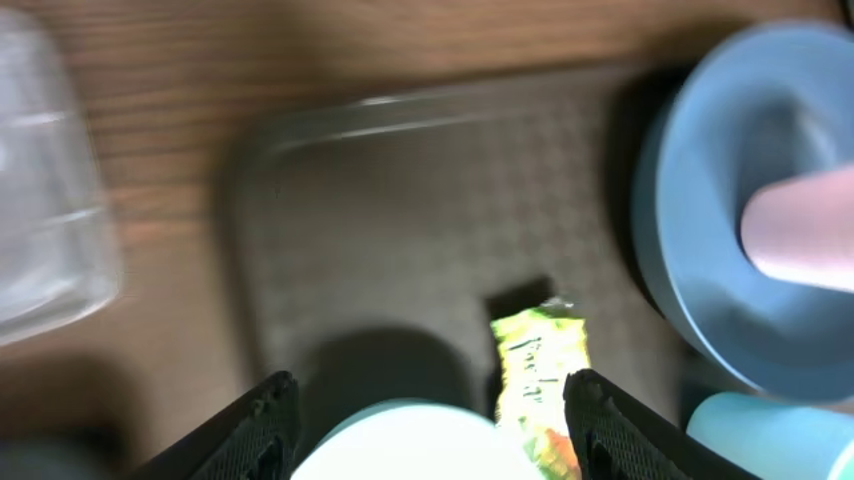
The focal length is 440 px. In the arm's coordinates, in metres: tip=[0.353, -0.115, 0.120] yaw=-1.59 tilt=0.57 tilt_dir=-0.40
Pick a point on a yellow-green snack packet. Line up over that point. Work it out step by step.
Yellow-green snack packet: pixel (541, 338)
Going straight down, the gripper lands at: (368, 322)
Offset right in the picture: about 0.087 m
Offset up in the picture: about -0.007 m
Picture right, in the arm's axes = (cos(yaw), sin(yaw)) = (cos(-1.59), sin(-1.59)) = (-0.019, -1.000)
Picture up, in the arm's axes = (-sin(yaw), cos(yaw)) = (1.000, -0.019)
Move = offset right * picture right + offset up * picture up = 0.087 * (-0.019, -1.000) + (-0.007) * (1.000, -0.019) = (-0.009, -0.087) m
Target = tip + move = (0.353, -0.115) + (-0.009, -0.087) = (0.344, -0.202) m
Distance to move = sqrt((-0.009)^2 + (-0.087)^2) = 0.087 m
Lined up to begin with (within 0.02 m)? 0.087 >= 0.02, so no
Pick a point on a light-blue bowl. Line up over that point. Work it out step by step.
Light-blue bowl: pixel (757, 126)
Going straight down, the gripper lands at: (368, 322)
Offset right in the picture: about 0.247 m
Offset up in the picture: about 0.122 m
Picture right, in the arm's axes = (cos(yaw), sin(yaw)) = (cos(-1.59), sin(-1.59)) = (-0.019, -1.000)
Picture up, in the arm's axes = (-sin(yaw), cos(yaw)) = (1.000, -0.019)
Move = offset right * picture right + offset up * picture up = 0.247 * (-0.019, -1.000) + 0.122 * (1.000, -0.019) = (0.117, -0.249) m
Target = tip + move = (0.353, -0.115) + (0.117, -0.249) = (0.470, -0.364) m
Distance to move = sqrt(0.117^2 + (-0.249)^2) = 0.275 m
Lined up to begin with (within 0.02 m)? 0.275 >= 0.02, so no
